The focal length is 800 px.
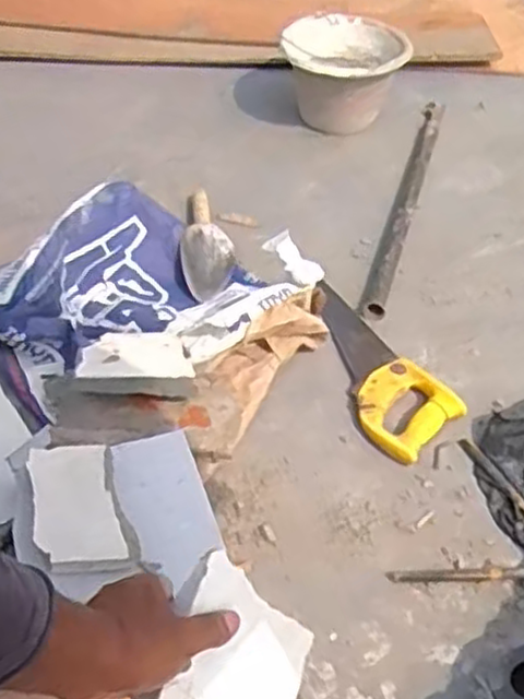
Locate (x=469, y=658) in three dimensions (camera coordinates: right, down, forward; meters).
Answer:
(0.221, 0.328, 0.872)

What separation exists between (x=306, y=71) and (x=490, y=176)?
41.3cm

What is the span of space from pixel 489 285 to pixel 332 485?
1.596 feet

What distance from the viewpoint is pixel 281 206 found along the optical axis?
1494mm

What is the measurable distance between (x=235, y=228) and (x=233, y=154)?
0.218 meters

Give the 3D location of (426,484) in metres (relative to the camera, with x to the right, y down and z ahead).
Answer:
(0.207, 0.170, 1.027)

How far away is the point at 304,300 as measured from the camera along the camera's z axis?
1.122 meters

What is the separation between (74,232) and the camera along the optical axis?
116.7 cm

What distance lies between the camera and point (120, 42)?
1763 millimetres

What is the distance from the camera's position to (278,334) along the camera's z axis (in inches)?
44.33

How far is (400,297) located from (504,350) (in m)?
0.176

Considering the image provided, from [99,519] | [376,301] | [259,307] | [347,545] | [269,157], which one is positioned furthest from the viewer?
[269,157]

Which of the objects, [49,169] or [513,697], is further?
[49,169]

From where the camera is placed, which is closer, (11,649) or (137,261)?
(11,649)

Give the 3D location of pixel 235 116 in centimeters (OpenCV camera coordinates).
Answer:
(-5.6, -48.2, 162.8)

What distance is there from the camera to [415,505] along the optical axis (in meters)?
1.006

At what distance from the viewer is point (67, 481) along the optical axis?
2.690ft

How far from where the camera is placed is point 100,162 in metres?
1.540

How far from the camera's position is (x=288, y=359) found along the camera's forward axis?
3.742 feet

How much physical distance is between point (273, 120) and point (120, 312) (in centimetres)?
63.8

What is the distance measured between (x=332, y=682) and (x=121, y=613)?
391 millimetres

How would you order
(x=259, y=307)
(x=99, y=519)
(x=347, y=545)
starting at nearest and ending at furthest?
(x=99, y=519) → (x=347, y=545) → (x=259, y=307)

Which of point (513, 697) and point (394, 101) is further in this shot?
point (394, 101)
